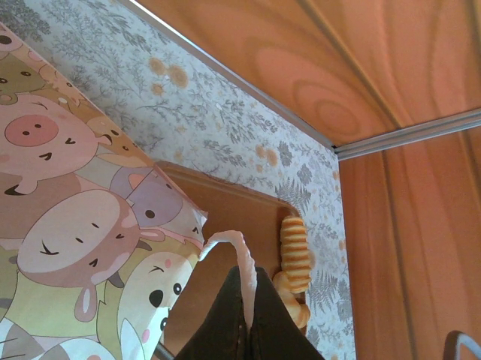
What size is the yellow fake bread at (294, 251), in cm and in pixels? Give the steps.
True size ~ 14.4 cm
Edges: (293, 216), (297, 292)
Size in pixels = sqrt((297 - 293)**2 + (292 - 216)**2) = 76 px
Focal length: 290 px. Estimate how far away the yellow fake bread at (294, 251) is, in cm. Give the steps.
Distance = focal length * true size / size in pixels = 290 * 14.4 / 76 = 54.9 cm
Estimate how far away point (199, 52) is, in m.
0.54
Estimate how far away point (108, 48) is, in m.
0.39
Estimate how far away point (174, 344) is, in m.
0.37
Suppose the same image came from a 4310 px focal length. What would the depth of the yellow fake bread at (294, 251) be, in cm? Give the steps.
Distance = focal length * true size / size in pixels = 4310 * 14.4 / 76 = 816.6 cm
